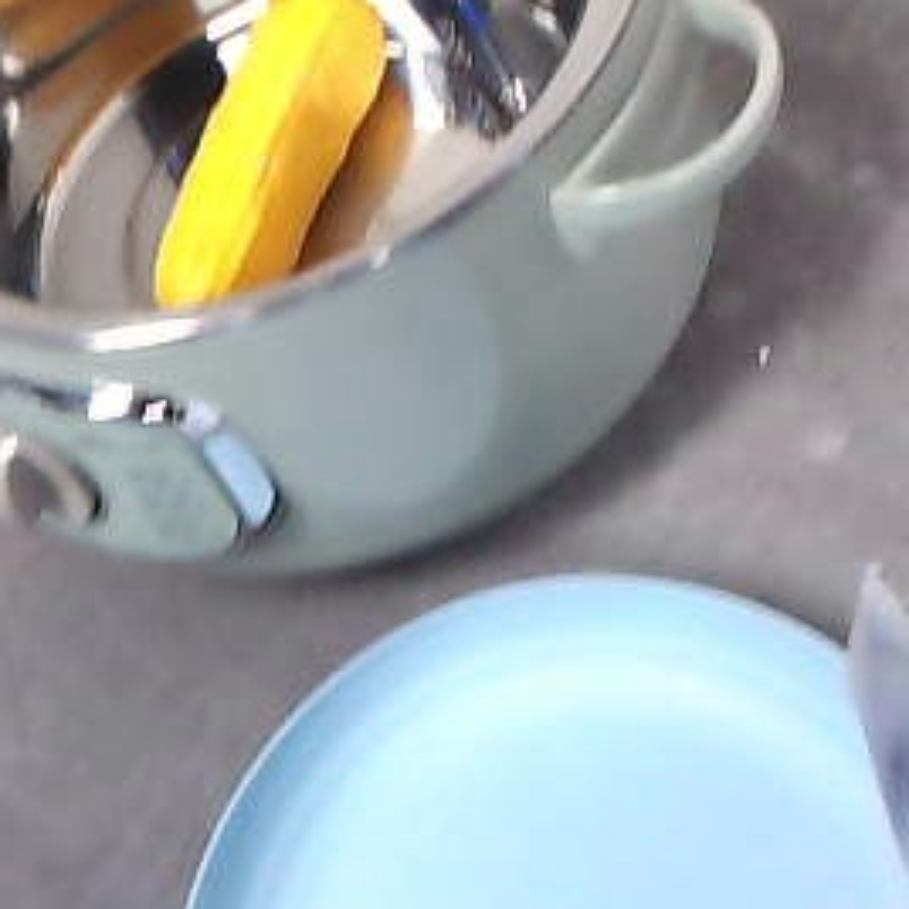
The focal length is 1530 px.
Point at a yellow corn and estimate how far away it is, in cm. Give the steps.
Position in the image: (269, 144)
Edges: (209, 120), (334, 181)
Apparent size = √((334 - 209)² + (181 - 120)²) = 139 px
Physical size ≈ 4.2 cm
Distance from the camera = focal length · physical size / apparent size = 1530 · 4.2 / 139 = 46.2 cm
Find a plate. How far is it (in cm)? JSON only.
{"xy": [588, 886], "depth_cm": 37.6}
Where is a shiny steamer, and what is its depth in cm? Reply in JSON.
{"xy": [347, 398], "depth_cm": 36.6}
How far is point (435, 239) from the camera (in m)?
0.344
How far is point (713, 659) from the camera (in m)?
0.390
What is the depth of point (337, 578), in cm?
45.3
